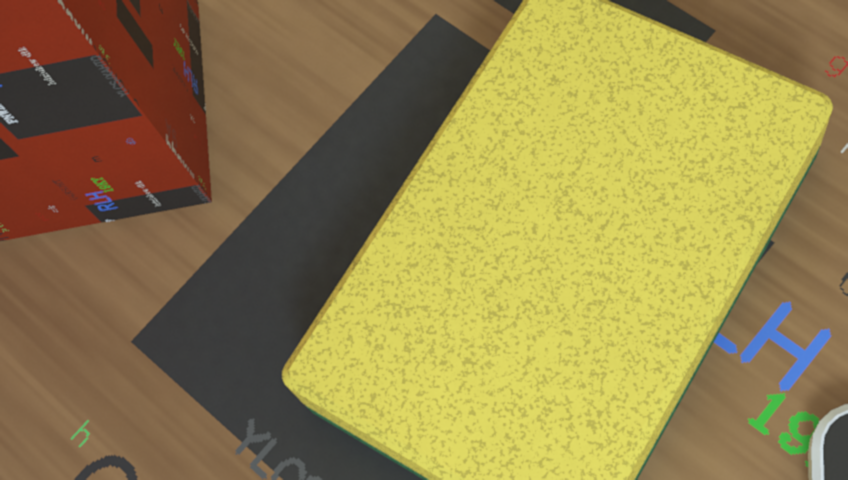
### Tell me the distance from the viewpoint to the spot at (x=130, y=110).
10.1 in

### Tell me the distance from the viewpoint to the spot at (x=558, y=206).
10.3 in

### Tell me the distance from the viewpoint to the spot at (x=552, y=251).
10.1 in

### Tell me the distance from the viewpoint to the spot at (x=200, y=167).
11.6 in

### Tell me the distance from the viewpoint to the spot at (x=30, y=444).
11.2 in

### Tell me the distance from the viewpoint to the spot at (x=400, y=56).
12.2 in

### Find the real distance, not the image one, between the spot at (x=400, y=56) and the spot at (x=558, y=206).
2.8 in

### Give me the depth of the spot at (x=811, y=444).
10.0 in

